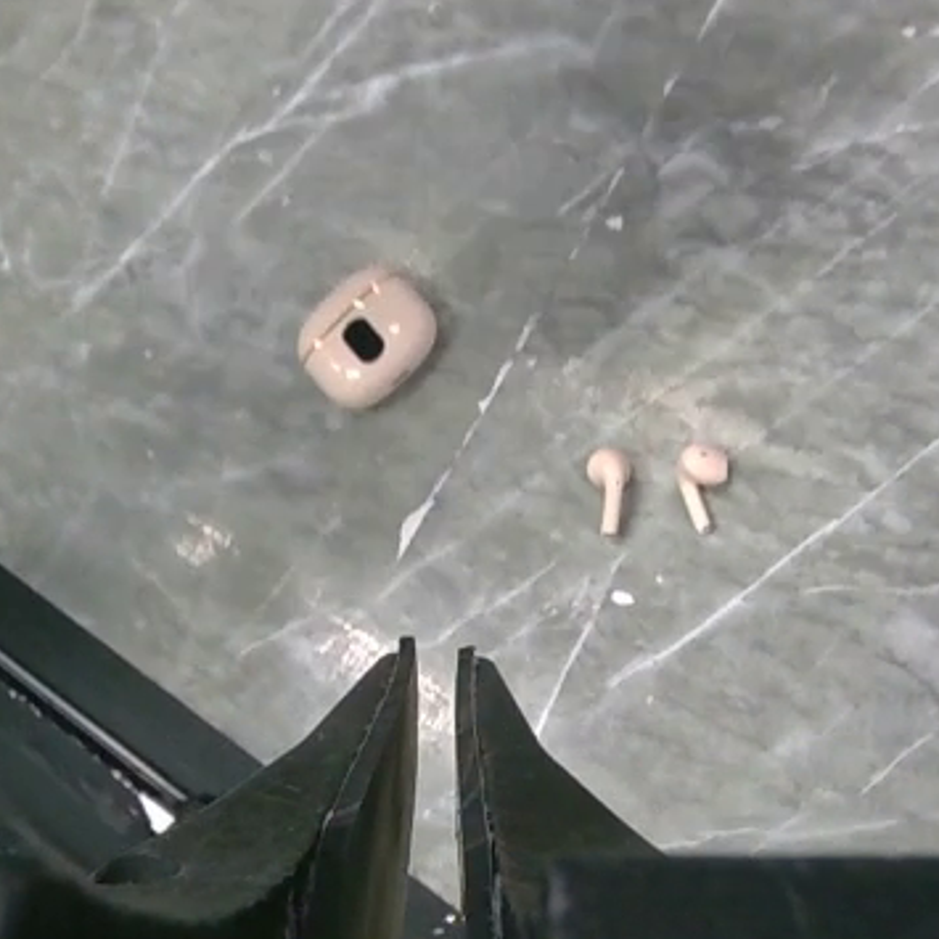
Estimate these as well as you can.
Is the buds located at (609, 482) positioned less than 33 cm from the arm's fingertips?
(A) Yes (B) No
Answer:
A
You're trying to reach the pale case located at (368, 342). Move left or right?
(A) left (B) right
Answer:
A
I'd like the distance from the camera to the pale case located at (368, 342).
(A) 39.8 cm (B) 72.8 cm (C) 133.2 cm
Answer:
A
